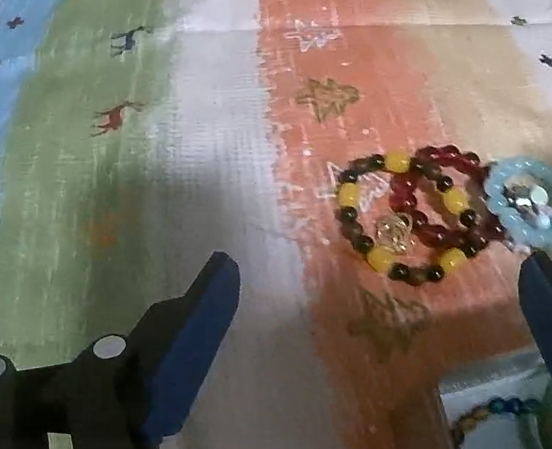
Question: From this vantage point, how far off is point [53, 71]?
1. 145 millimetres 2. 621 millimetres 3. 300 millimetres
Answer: 3. 300 millimetres

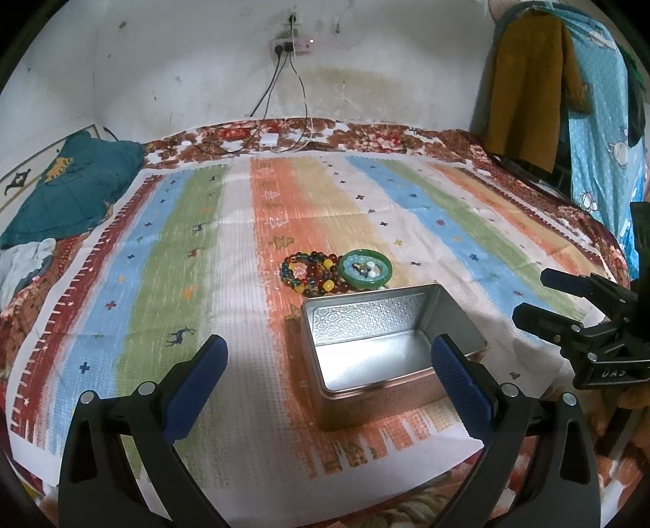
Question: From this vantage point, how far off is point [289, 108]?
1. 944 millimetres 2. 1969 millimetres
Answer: 1. 944 millimetres

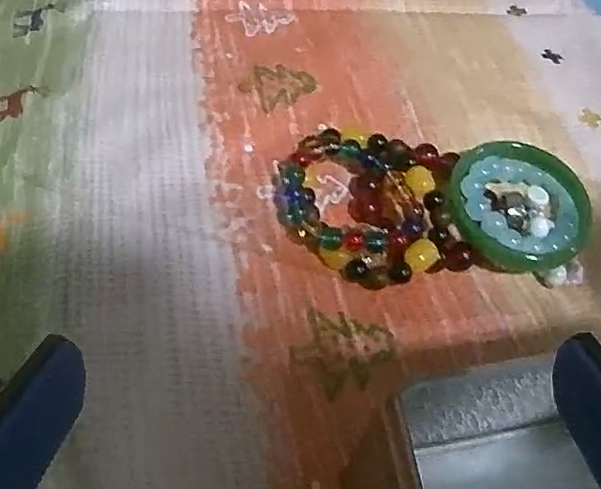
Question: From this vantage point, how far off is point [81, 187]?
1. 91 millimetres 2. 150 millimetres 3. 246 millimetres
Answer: 3. 246 millimetres

